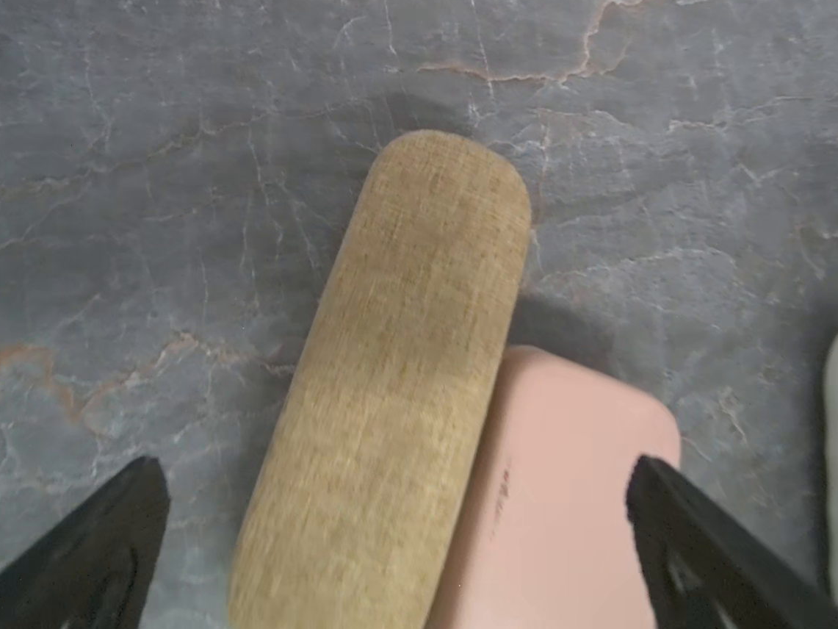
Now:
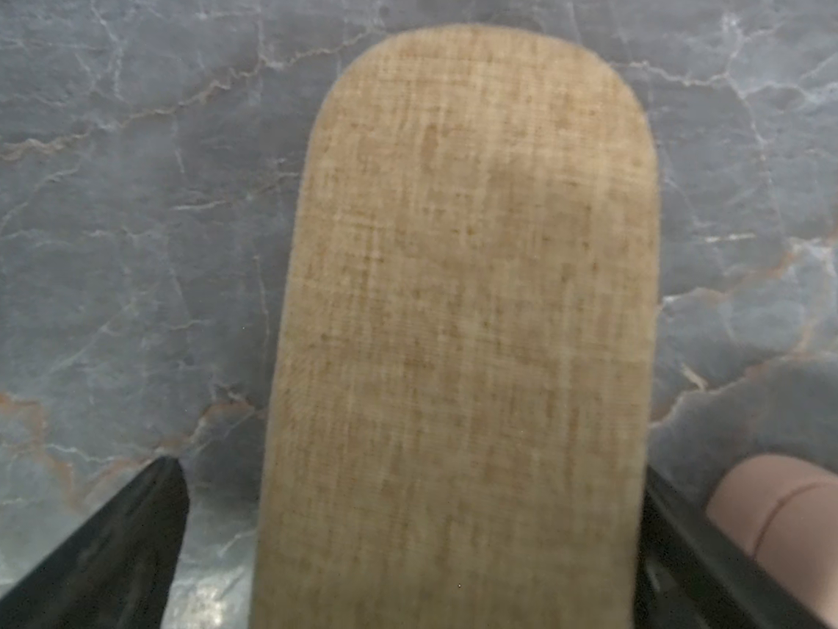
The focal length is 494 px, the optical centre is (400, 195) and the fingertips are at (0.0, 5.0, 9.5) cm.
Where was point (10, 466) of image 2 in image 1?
[27, 393]
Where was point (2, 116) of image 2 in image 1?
[27, 165]
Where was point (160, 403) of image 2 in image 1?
[134, 343]
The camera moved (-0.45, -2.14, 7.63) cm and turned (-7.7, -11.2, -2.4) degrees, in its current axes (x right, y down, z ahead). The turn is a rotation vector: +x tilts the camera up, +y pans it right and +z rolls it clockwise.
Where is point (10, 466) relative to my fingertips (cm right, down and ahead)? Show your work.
Match in image 1: (27, 393)
Lens distortion: small
With the camera's turn undone = (27, 393) rotated by (7.7, 11.2, 2.4) degrees = (166, 291)
Shift in y = 291 − 466 = -175 px
Pixels from centre = 291 − 195 = 96 px
Depth = (focal length × move down − pixels from centre × move ahead) / shift = (494 × (-2.14) − 96 × 7.63) / (-175) = (-1057.16 − 732.48) / (-175) = -1789.64 / (-175) = 10.2 cm
Right of the camera ≈ -8.1 cm
Down from the camera ≈ 5.2 cm
Offset = (right, down, depth) − fingertips = (-8.1, 5.2, 10.2) − (0.0, 5.0, 9.5) = (-8.1, 0.2, 0.7) cm
Is that point where the fingertips would close? no
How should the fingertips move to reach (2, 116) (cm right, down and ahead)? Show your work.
Match in image 1: (27, 165)
Lens distortion: small
With the camera's turn undone = (27, 165) rotated by (7.7, 11.2, 2.4) degrees = (158, 92)
Shift in x = 158 − 2 = 156 px
Pixels from centre = 158 − 400 = -242 px
Depth = (focal length × move right − pixels from centre × move ahead) / shift = (494 × (-0.45) − (-242) × 7.63) / 156 = (-222.3 − (-1846.46)) / 156 = 1624.16 / 156 = 10.4 cm
Right of the camera = (x − centre x) × depth / focal length = (2 − 400) × 10.4 / 494 = -8.4 cm
Down from the camera = (y − centre y) × depth / focal length = (116 − 195) × 10.4 / 494 = -1.7 cm
Offset = (right, down, depth) − fingertips = (-8.4, -1.7, 10.4) − (0.0, 5.0, 9.5) = (-8.4, -6.7, 0.9) cm
Is that point where the fingertips would close? no
